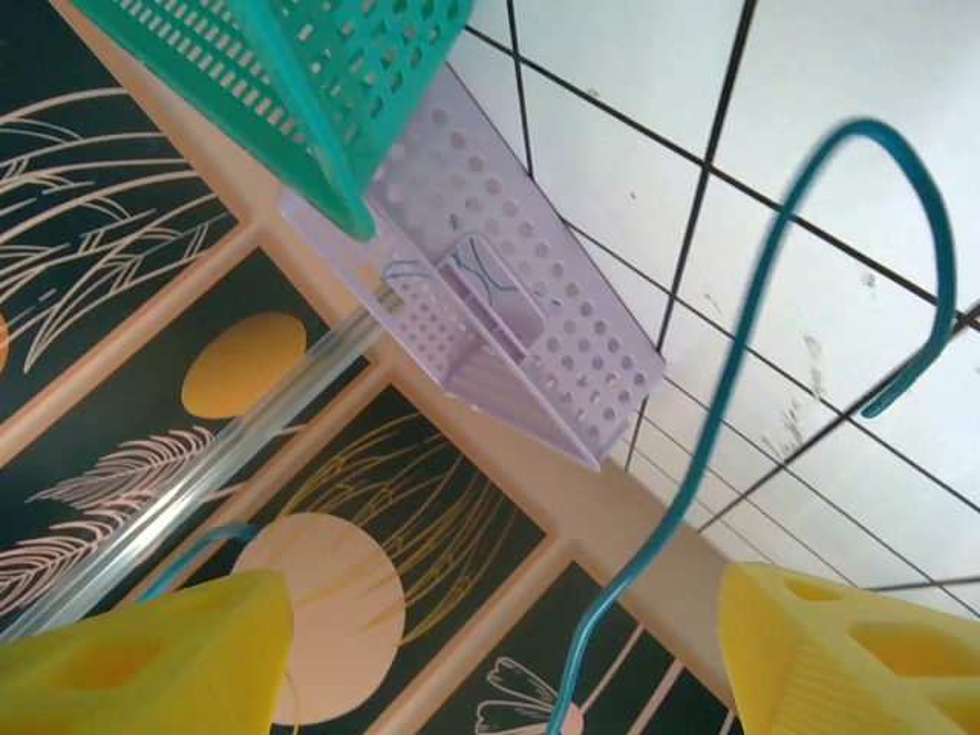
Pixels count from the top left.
After turning this image 90 degrees to the left, is the teal basket seen at column 314, row 83 in the top or bottom half?

bottom

Would pulling the teal basket seen at column 314, row 83 to the left bring it closer to the centre of the photo?

no

